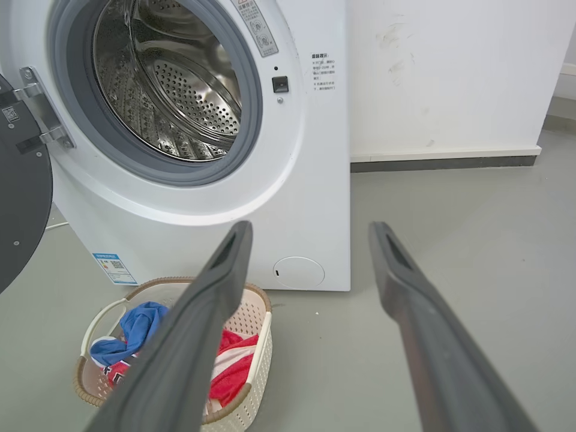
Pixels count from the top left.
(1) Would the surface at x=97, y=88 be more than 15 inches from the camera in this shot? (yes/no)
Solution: Yes
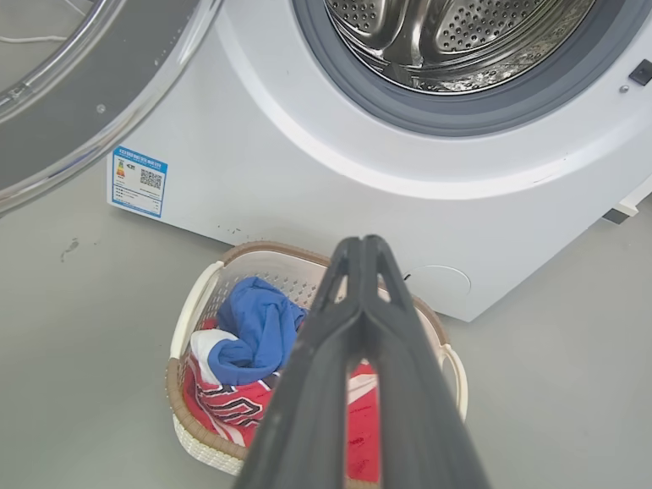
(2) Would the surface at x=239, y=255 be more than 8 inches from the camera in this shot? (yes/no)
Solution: Yes
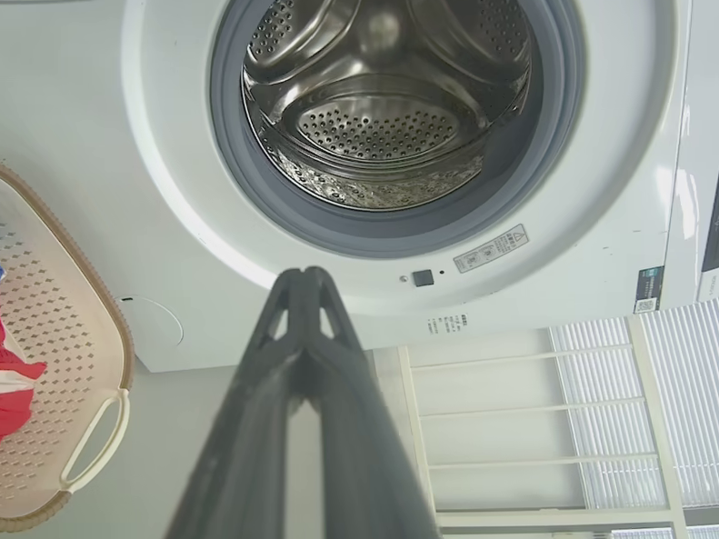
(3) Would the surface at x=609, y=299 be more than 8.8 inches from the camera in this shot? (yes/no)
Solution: Yes
